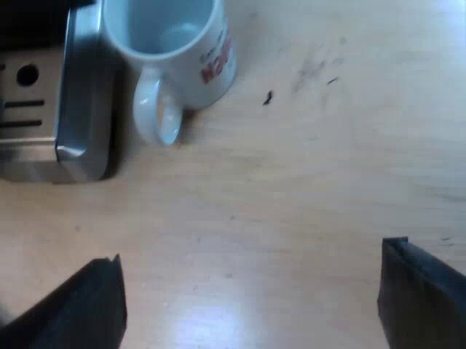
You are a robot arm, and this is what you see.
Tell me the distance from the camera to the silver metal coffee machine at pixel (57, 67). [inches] 13.7 inches.
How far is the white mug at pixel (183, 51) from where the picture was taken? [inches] 11.8 inches.
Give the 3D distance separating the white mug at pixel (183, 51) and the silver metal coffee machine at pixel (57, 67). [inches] 4.5 inches.
